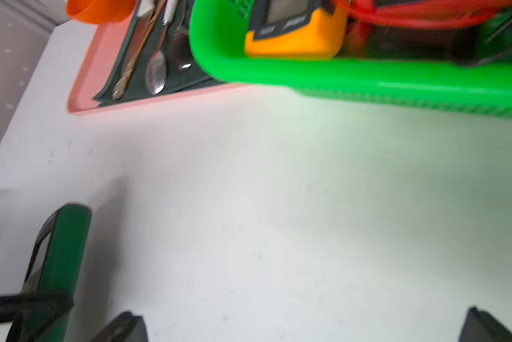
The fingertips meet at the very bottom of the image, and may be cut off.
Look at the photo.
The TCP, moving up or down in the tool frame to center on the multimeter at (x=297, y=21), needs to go 6 centimeters up.
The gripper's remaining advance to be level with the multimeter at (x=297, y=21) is 15 centimeters.
